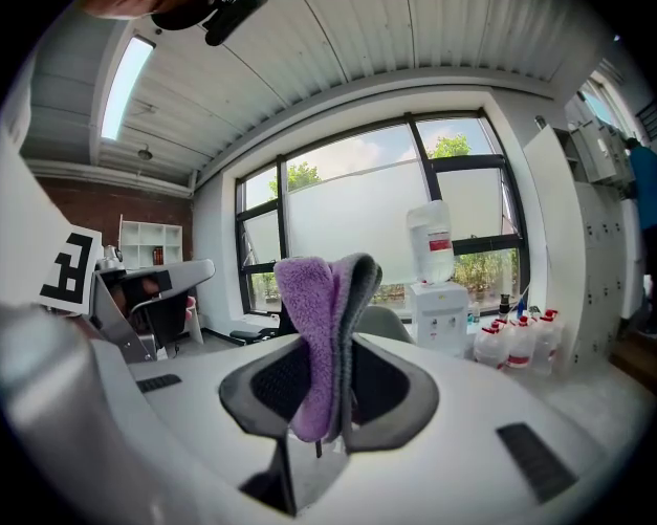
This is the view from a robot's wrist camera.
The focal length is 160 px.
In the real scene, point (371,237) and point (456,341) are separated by 45.0 inches, point to point.
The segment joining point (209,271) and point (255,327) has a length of 78.1 inches.
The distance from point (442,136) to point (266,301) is 118.4 inches.
